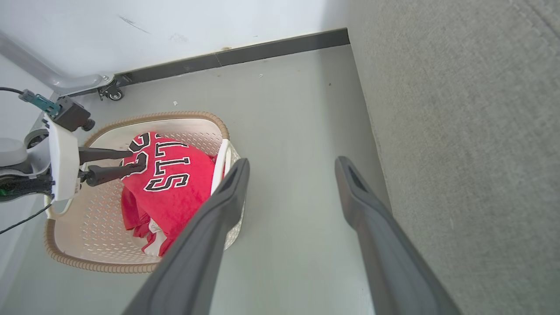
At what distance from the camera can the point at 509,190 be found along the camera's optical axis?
0.102 m

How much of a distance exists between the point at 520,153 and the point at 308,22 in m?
0.519

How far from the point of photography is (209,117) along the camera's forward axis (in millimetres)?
333

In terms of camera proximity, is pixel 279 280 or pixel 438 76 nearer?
pixel 438 76

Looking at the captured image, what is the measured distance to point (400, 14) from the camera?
0.611 feet

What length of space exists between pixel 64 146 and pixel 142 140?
138 millimetres

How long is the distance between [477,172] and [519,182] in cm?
2.2

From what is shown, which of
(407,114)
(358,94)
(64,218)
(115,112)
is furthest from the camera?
(115,112)

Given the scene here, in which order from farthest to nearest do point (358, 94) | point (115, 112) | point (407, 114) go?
point (115, 112), point (358, 94), point (407, 114)

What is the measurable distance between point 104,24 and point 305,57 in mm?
497

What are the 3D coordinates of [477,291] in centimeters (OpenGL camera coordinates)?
(11.8, -8.2, -12.3)

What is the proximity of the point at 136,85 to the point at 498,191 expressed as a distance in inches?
32.30

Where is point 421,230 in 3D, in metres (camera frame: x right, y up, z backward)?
(0.121, -0.065, -0.182)

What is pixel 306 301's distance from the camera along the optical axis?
0.341 m

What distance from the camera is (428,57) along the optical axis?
0.508 feet

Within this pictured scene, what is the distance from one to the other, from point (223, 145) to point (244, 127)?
0.221 m

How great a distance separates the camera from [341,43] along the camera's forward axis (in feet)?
1.832

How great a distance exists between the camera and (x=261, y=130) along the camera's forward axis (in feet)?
1.643

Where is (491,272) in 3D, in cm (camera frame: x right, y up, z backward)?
(11.6, -6.5, -11.2)

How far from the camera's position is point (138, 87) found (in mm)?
655

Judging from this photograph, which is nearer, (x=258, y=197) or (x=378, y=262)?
(x=378, y=262)

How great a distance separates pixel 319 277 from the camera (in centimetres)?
35.2
